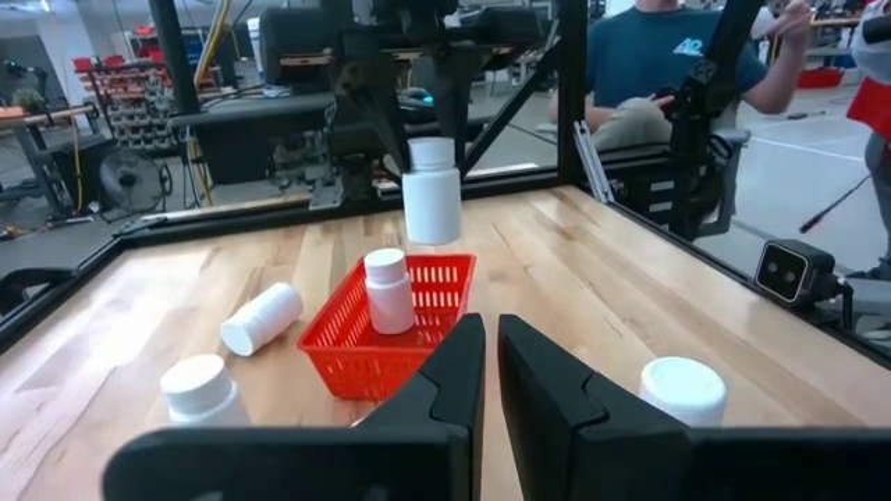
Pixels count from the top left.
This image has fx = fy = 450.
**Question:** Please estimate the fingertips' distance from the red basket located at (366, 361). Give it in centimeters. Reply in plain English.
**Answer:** I estimate 23 centimeters.

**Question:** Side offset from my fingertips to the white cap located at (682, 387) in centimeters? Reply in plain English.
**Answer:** About 11 centimeters to the right, I think.

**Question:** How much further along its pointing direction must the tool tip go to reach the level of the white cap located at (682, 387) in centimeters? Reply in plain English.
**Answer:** Still 10 centimeters.

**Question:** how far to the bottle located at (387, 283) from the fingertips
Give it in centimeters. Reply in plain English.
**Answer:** Around 29 centimeters, I'd say.

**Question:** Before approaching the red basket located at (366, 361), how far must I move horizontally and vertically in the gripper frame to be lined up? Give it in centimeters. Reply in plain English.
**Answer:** Go 7 centimeters to the left and 13 centimeters down.

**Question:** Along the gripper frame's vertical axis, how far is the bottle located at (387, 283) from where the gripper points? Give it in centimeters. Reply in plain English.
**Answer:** The TCP, moving up or down in the gripper's frame to center on the bottle located at (387, 283), needs to go 10 centimeters down.

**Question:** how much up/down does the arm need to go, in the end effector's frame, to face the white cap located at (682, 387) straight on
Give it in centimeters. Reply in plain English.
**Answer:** Nudge it 9 centimeters down.

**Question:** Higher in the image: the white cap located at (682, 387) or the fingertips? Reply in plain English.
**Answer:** The fingertips are higher in the image.

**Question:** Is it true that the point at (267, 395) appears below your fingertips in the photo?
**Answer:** Yes.

